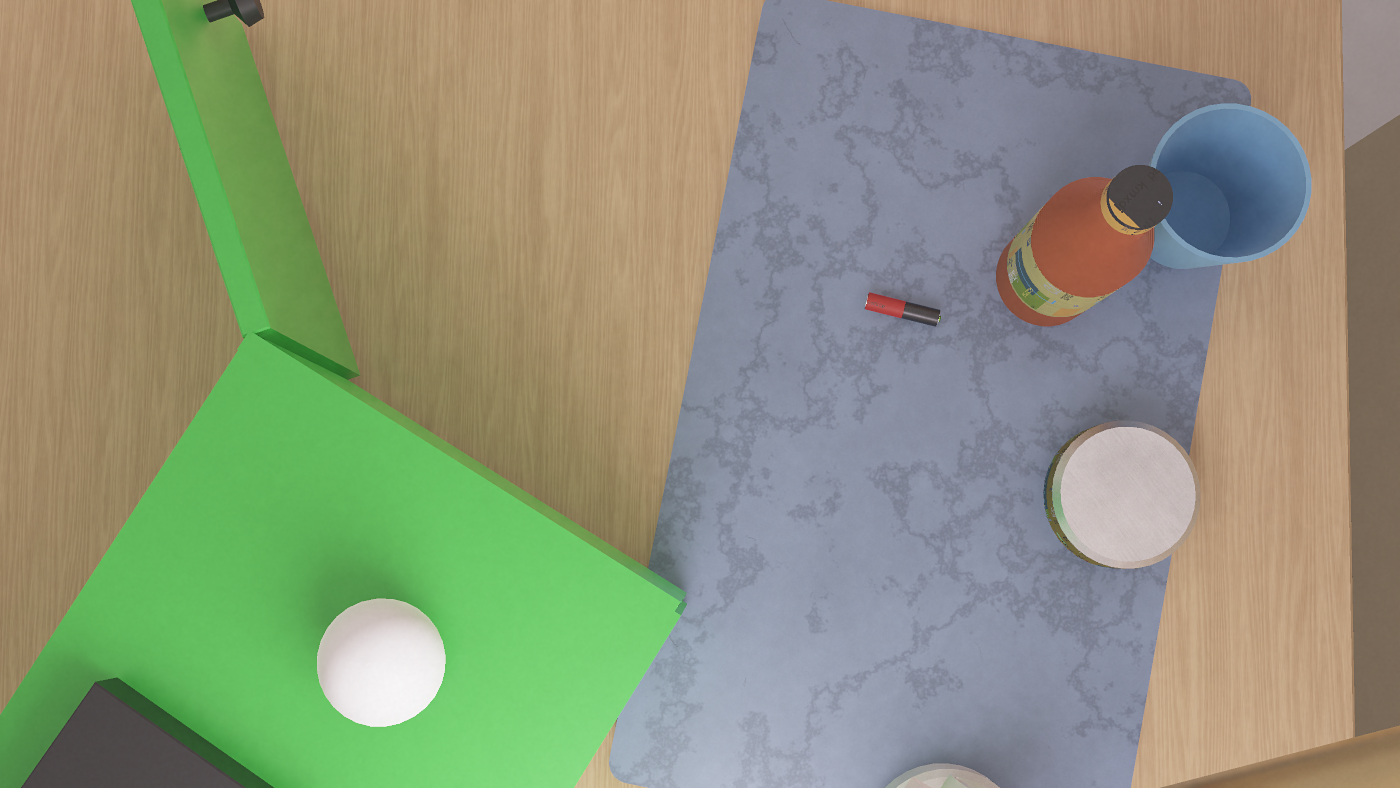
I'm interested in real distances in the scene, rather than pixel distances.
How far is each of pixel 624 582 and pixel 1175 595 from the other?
0.383 m

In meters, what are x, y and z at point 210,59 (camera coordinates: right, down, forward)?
(-0.257, -0.175, 0.912)

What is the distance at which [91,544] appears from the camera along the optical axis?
3.385ft

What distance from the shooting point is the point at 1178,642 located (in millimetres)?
1022

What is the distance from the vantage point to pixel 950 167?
1.048 metres

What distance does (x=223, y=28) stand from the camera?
0.985 meters

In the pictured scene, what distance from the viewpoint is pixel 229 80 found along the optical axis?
0.946 metres

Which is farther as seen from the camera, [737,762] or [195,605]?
[737,762]

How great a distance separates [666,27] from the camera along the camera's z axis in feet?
3.476

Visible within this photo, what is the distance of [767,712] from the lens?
1017mm

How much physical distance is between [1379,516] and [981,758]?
879 mm

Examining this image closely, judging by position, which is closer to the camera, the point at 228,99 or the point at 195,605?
the point at 195,605

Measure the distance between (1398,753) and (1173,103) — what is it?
0.518 metres

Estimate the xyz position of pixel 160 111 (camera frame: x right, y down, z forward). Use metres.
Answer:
(-0.328, -0.171, 1.056)

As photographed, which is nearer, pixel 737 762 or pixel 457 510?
pixel 457 510

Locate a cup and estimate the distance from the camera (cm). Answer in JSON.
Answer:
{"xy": [1229, 187], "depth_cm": 103.0}

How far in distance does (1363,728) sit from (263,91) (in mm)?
1282

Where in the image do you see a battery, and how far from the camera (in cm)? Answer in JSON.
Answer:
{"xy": [902, 309], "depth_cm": 102.9}

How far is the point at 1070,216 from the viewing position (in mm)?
876
